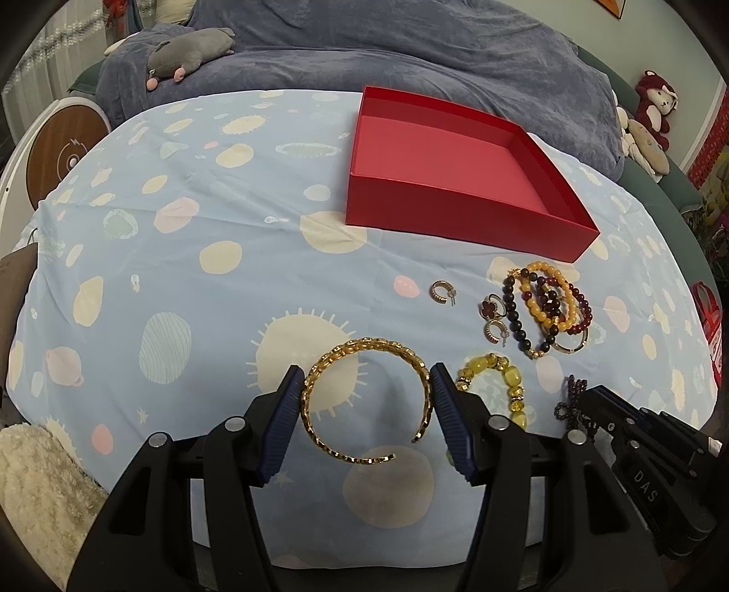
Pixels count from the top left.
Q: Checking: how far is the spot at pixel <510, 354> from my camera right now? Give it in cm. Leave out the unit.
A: 17.6
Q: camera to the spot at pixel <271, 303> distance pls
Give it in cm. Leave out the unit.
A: 17.4
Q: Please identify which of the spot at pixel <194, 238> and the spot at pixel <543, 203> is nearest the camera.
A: spot at pixel <194, 238>
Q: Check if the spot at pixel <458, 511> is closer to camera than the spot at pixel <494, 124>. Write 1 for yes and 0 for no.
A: 1
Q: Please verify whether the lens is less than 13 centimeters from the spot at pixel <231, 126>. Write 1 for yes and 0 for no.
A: 0
